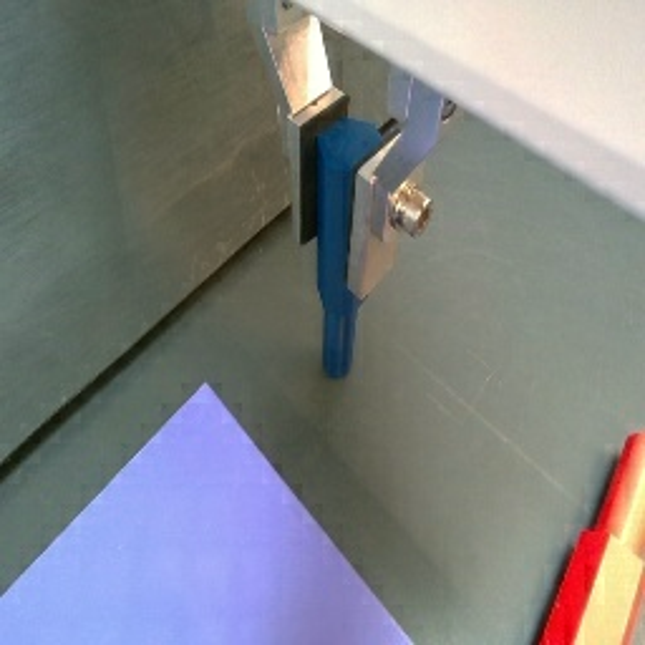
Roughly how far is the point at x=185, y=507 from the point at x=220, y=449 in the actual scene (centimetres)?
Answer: 1.6cm
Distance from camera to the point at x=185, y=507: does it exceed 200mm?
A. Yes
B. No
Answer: B
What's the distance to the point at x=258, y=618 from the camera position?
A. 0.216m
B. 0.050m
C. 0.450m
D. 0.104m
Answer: D
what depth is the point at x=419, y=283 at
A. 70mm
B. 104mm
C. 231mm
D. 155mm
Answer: C
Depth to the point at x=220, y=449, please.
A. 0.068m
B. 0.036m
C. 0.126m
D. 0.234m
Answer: C
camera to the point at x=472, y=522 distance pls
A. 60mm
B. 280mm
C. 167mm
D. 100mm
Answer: C
